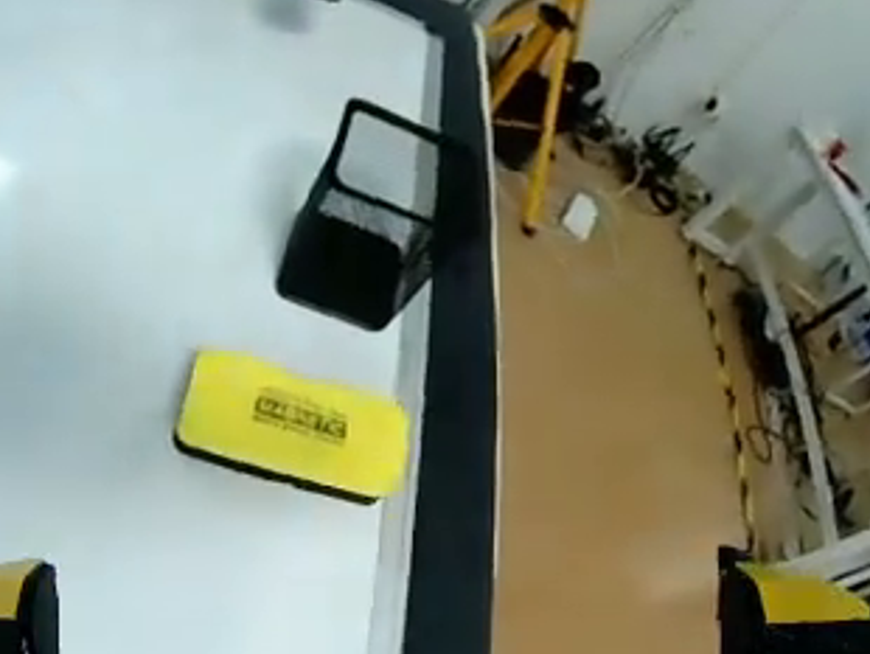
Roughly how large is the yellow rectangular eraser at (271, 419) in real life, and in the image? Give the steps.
Physical size: about 10.8 cm
Endpoints: (187, 396), (406, 458)
Size in the image = sqrt((406 - 187)^2 + (458 - 396)^2) = 228 px
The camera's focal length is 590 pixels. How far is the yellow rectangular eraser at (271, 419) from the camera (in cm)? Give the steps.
Depth = focal length * physical size / size in the image = 590 * 10.8 / 228 = 27.9 cm
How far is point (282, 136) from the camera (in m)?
0.409
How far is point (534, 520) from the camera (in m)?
1.279
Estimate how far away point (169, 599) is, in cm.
22.5
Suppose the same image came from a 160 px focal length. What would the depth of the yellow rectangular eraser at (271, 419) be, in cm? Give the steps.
Depth = focal length * physical size / size in the image = 160 * 10.8 / 228 = 7.6 cm
